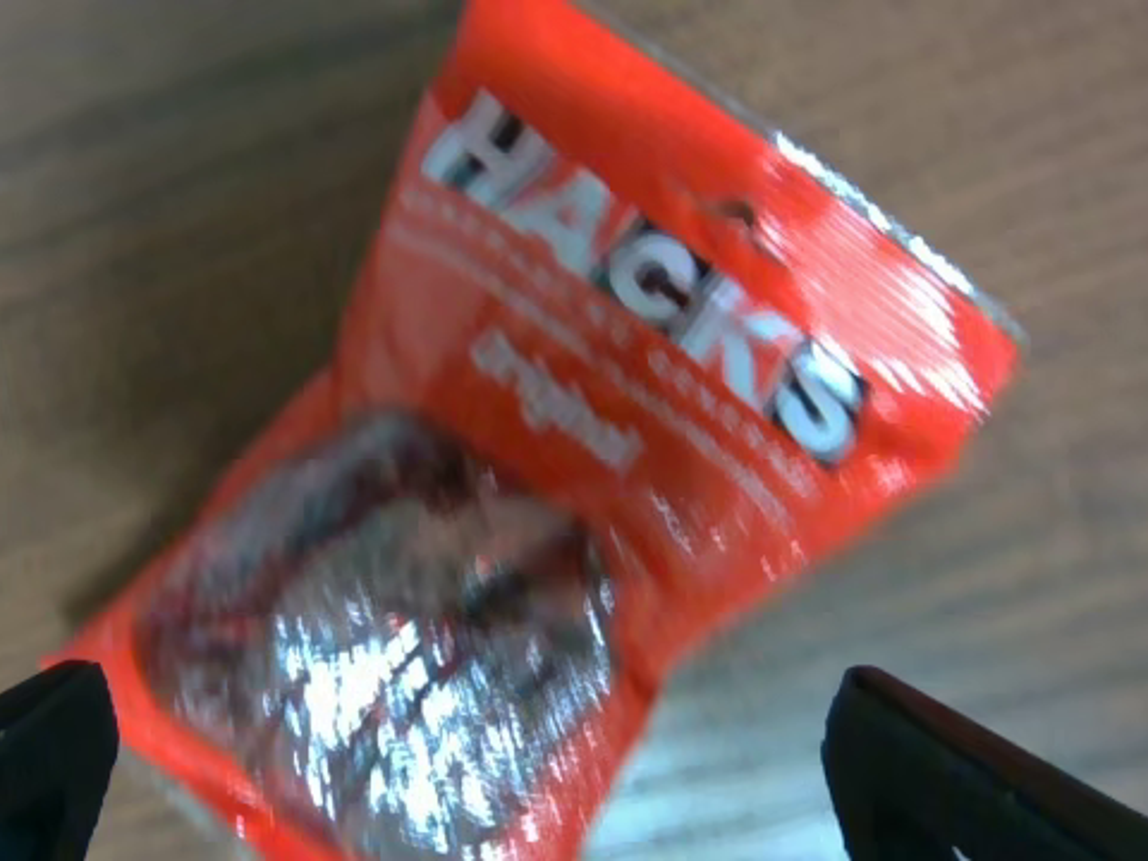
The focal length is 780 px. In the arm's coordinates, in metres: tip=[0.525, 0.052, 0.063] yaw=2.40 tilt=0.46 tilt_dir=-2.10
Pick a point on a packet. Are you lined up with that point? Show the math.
Packet: at (556, 455)
Spot straight below the gripper: (478, 630)
Gap right in the image ~ 0.012 m
Gap up in the image ~ 0.030 m
Image right, in the arm's axes = (cos(yaw), sin(yaw)) = (cos(2.40), sin(2.40)) = (-0.737, 0.675)
Image up, in the arm's axes = (-sin(yaw), cos(yaw)) = (-0.675, -0.737)
Move = gap right * image right + gap up * image up = 0.012 * (-0.737, 0.675) + 0.030 * (-0.675, -0.737) = (-0.029, -0.014) m
Goal = tip + move = (0.525, 0.052) + (-0.029, -0.014) = (0.496, 0.038) m
Length of the move = sqrt((-0.029)**2 + (-0.014)**2) = 0.032 m
Lined up (within 0.02 m)? 0.032 >= 0.02, so no
